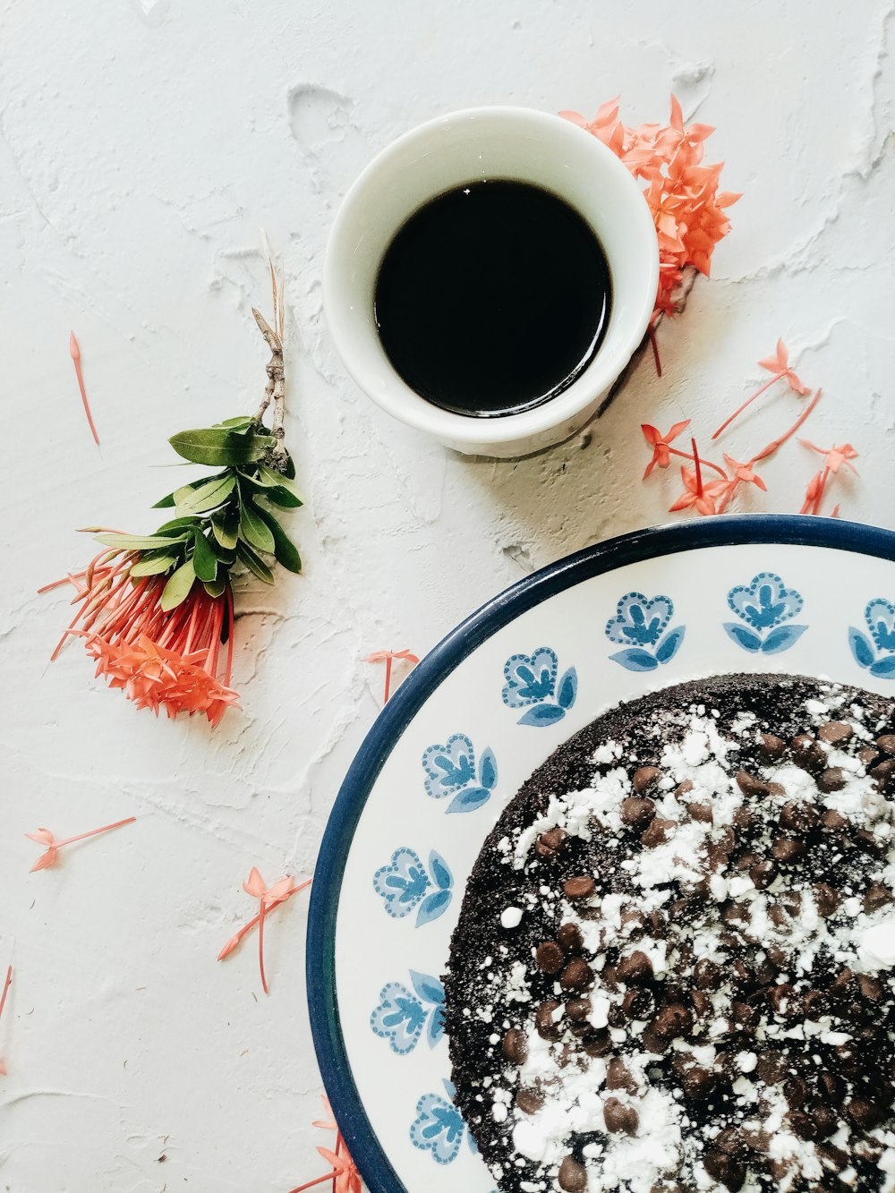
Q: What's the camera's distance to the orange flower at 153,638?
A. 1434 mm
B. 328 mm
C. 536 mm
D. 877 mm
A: B.
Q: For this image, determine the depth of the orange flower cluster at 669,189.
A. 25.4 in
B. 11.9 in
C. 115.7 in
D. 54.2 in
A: B.
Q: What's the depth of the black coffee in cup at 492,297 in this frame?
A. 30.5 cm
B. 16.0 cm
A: A.
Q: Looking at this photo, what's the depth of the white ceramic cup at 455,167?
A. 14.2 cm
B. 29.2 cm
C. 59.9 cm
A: B.
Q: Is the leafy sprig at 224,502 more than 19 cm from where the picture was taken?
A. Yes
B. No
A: A.
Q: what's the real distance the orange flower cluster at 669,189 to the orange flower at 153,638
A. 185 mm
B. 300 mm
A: A.
